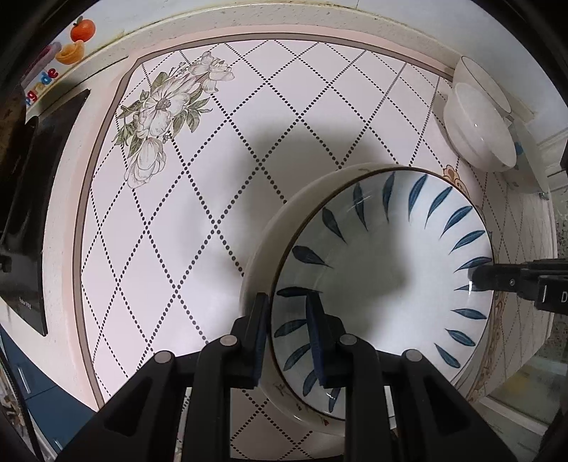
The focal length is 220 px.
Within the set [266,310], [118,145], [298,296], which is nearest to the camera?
[266,310]

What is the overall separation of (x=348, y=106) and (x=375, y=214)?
128 millimetres

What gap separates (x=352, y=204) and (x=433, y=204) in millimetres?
71

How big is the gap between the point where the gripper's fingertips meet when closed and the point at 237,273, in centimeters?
5.2

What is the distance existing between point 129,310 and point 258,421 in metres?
0.158

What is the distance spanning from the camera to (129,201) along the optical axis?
167 millimetres

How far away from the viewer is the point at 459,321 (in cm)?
13.5

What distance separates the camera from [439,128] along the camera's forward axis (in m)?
0.192

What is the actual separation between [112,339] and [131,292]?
6.4cm

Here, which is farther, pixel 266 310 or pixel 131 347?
pixel 131 347

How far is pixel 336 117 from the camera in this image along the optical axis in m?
0.185

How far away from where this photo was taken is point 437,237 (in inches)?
5.67

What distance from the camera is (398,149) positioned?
18.5cm

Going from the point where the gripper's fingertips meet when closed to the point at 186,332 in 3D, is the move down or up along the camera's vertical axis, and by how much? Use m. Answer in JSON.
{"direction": "down", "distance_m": 0.041}

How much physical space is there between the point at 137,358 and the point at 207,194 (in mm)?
171

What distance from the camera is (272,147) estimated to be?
0.179 m

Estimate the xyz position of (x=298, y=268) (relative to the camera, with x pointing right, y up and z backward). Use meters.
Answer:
(0.007, -0.015, -0.123)

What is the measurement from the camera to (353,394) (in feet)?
0.164

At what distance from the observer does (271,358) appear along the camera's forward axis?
117 millimetres

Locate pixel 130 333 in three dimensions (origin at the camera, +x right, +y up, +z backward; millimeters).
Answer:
(-147, -87, -153)

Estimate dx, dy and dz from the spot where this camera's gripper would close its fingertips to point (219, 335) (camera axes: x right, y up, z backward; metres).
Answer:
(-0.054, -0.041, -0.028)

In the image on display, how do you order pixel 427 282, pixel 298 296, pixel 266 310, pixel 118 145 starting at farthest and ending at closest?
pixel 118 145, pixel 427 282, pixel 298 296, pixel 266 310

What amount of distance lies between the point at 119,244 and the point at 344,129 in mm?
241

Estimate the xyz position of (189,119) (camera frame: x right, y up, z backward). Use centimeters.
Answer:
(-9.8, 12.4, -17.9)

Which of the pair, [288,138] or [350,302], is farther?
[288,138]

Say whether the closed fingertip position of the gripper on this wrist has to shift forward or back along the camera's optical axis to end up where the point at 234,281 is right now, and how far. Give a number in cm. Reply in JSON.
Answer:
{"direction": "forward", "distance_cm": 3.3}

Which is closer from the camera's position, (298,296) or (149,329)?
(298,296)
